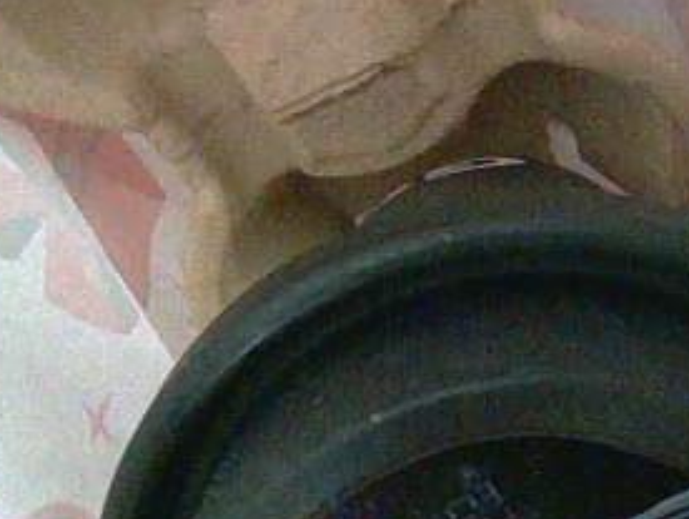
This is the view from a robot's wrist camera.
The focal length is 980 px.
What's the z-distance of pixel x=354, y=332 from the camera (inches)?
3.3
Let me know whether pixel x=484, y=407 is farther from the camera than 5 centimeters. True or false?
true
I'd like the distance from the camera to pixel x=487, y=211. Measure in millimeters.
84
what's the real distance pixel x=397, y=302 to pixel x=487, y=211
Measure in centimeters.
1.1
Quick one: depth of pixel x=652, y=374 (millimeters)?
71
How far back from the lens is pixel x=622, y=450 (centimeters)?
7.1
